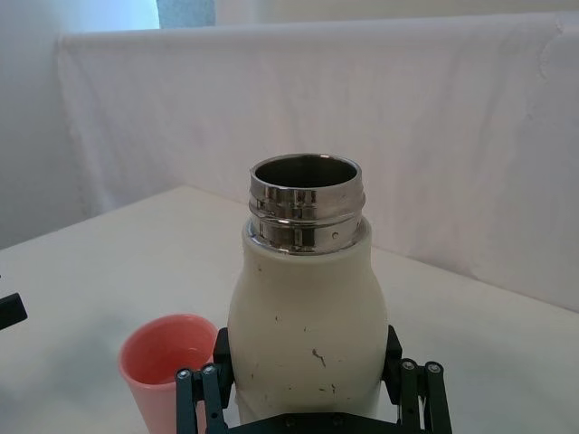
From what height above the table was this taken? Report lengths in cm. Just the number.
26.9

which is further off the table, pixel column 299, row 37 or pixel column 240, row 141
pixel column 299, row 37

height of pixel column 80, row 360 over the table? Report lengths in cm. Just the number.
0.0

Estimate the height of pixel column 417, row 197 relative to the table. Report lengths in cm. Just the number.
9.6

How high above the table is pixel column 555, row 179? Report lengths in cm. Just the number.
15.1

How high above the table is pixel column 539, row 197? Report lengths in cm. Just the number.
12.8

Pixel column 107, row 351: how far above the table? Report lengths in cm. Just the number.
0.0

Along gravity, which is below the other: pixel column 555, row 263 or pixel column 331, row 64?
pixel column 555, row 263

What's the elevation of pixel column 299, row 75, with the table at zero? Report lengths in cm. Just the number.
23.6

